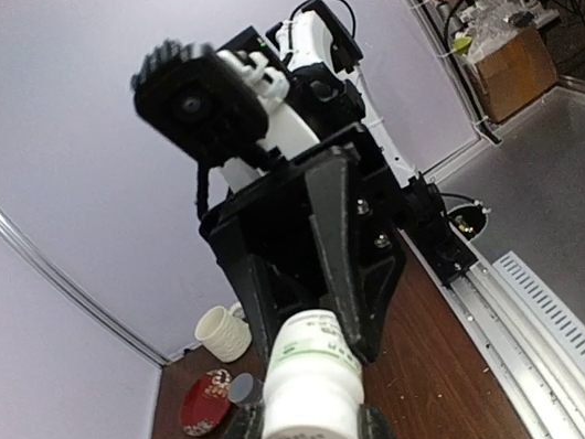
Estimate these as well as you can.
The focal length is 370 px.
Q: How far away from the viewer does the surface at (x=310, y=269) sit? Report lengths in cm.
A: 19.0 centimeters or so.
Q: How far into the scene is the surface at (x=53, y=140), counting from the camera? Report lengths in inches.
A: Roughly 27.0 inches from the viewpoint.
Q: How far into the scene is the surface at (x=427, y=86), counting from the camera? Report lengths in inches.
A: 27.8 inches, roughly.
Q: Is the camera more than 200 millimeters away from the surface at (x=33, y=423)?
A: Yes.
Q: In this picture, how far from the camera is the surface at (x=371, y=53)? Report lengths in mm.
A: Close to 672 millimeters.
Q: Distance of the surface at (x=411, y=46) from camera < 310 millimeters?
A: No.
